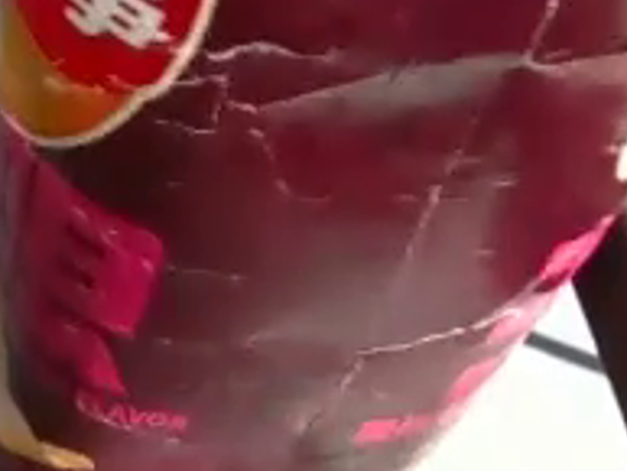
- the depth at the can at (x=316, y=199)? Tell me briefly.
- 0.090 metres or so.
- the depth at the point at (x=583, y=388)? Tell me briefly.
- 0.293 metres or so.
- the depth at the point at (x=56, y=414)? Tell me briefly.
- 0.117 metres or so.
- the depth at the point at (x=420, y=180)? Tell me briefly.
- 0.089 metres or so.
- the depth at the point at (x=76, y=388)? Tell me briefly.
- 0.113 metres or so.
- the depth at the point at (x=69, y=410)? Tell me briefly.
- 0.116 metres or so.
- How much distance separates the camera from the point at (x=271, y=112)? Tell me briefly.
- About 0.084 metres.
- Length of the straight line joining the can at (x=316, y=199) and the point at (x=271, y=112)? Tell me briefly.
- approx 0.009 metres
